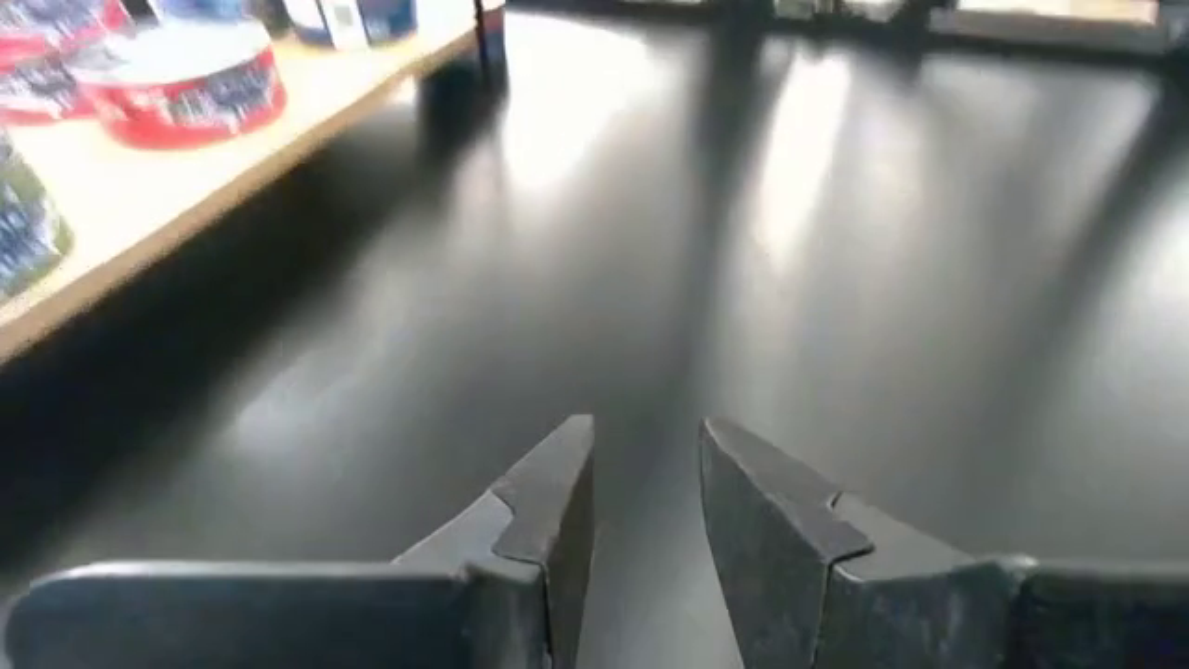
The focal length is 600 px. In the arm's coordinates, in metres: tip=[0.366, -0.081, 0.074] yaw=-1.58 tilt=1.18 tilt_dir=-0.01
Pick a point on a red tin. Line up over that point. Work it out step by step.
Red tin: at (177, 84)
Where the gripper would land: (636, 635)
Error right in the picture ≈ -0.198 m
Error up in the picture ≈ 0.206 m
Picture right, in the arm's axes = (cos(yaw), sin(yaw)) = (cos(-1.58), sin(-1.58)) = (-0.009, -1.000)
Picture up, in the arm's axes = (-sin(yaw), cos(yaw)) = (1.000, -0.009)
Move = error right · picture right + error up · picture up = -0.198 · (-0.009, -1.000) + 0.206 · (1.000, -0.009) = (0.208, 0.196) m
New position = tip + move = (0.366, -0.081) + (0.208, 0.196) = (0.574, 0.115) m
Distance to move = √(0.208² + 0.196²) = 0.286 m
Lined up already (within 0.02 m)? 0.286 ≥ 0.02, so no
